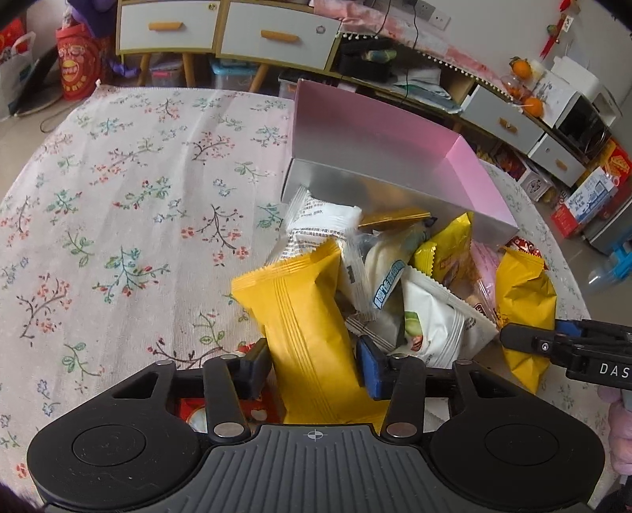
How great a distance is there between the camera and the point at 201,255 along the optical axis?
199 millimetres

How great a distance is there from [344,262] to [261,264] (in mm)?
74

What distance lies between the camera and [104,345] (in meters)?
0.14

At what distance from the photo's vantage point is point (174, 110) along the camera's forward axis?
0.950ft

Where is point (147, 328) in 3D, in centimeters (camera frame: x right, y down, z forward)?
(-10.4, 3.4, 15.9)

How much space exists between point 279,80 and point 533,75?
1.22 metres

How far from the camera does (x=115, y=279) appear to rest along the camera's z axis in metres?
0.17

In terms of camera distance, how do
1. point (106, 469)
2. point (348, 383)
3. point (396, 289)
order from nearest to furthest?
1. point (106, 469)
2. point (348, 383)
3. point (396, 289)

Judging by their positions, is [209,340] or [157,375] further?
[209,340]

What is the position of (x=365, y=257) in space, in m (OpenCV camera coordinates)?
(0.027, -0.009, 0.161)

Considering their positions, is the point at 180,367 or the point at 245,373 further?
the point at 180,367

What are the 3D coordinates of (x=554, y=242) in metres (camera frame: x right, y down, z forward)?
(0.419, -0.054, 0.394)

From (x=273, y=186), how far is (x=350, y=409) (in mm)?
202

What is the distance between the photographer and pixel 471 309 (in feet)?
0.56

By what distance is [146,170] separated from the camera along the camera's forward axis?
22.7cm

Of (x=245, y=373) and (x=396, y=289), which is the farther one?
(x=396, y=289)

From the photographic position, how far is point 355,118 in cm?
35.5

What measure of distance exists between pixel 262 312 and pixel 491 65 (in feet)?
5.08

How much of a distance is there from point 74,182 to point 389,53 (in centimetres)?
98.3

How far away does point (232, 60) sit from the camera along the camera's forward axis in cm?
81.8

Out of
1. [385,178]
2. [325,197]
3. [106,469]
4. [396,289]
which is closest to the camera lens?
[106,469]

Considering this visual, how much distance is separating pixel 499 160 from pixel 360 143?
1.50 meters

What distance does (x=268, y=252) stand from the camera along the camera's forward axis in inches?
8.47
